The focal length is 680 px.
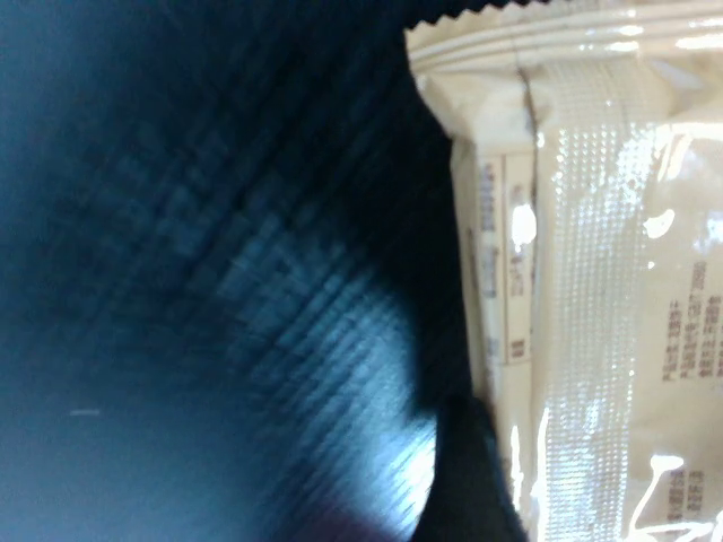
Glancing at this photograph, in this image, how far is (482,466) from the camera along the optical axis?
88 millimetres

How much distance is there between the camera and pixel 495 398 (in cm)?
13.5

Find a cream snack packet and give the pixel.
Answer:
[588, 283]
